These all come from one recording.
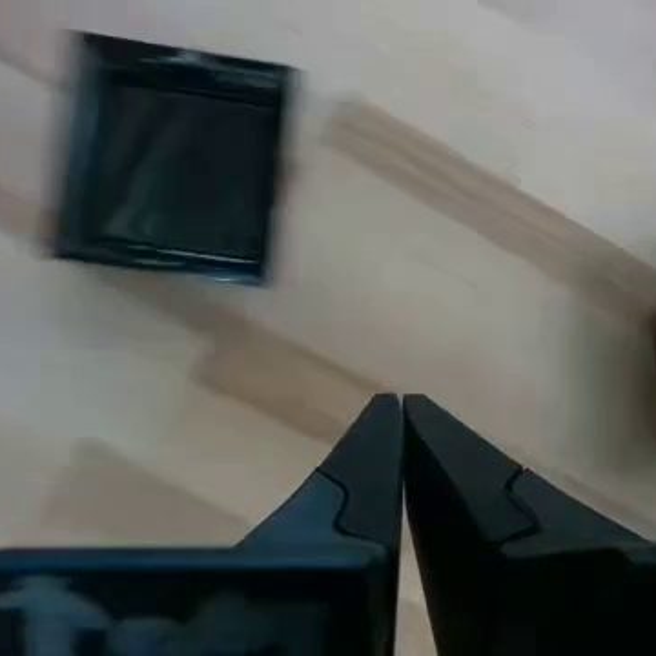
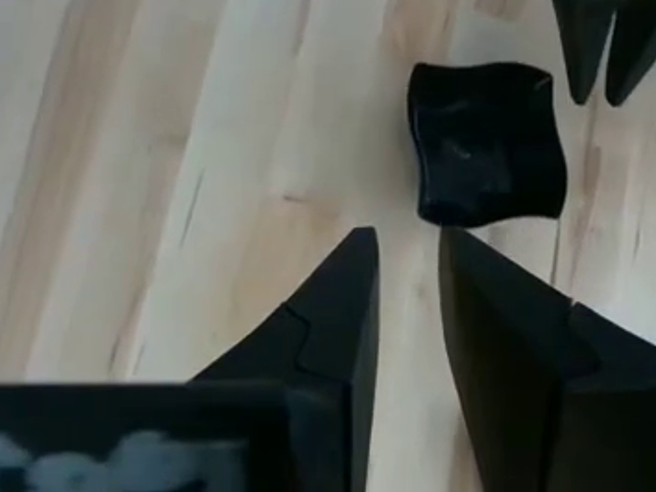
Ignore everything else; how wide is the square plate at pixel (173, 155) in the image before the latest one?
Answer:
~60 millimetres
